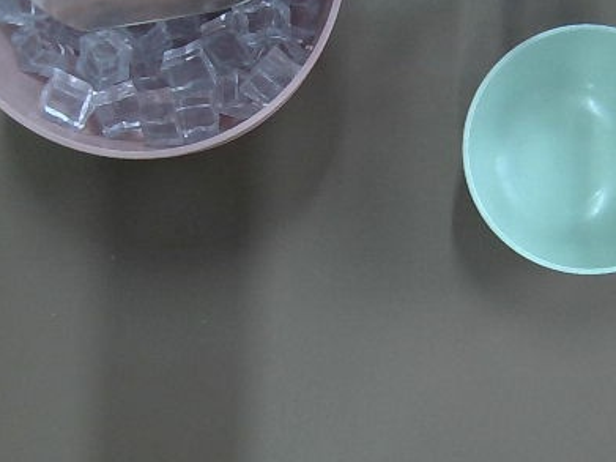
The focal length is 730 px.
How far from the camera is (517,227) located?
41.1cm

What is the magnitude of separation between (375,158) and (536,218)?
0.104 m

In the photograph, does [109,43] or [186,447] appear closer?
[109,43]

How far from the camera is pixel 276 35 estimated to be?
389mm

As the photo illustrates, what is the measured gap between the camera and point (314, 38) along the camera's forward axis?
0.373 meters

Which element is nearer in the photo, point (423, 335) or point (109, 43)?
point (109, 43)

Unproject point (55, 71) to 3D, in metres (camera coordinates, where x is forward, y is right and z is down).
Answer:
(0.401, -0.132, -0.084)

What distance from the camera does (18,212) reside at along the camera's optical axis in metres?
0.456

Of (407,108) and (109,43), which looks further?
(407,108)

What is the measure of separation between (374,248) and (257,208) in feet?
0.246

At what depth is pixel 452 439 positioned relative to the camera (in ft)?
1.417

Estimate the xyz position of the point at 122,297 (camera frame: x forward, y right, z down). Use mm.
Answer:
(450, -112, 40)

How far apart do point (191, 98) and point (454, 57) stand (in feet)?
0.538

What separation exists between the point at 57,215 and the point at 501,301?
275 millimetres

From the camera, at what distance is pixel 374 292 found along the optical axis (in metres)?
0.441

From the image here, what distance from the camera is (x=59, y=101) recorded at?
397mm

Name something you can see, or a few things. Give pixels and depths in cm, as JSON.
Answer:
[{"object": "green bowl", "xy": [586, 150], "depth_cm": 43.1}]

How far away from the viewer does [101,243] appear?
452 millimetres
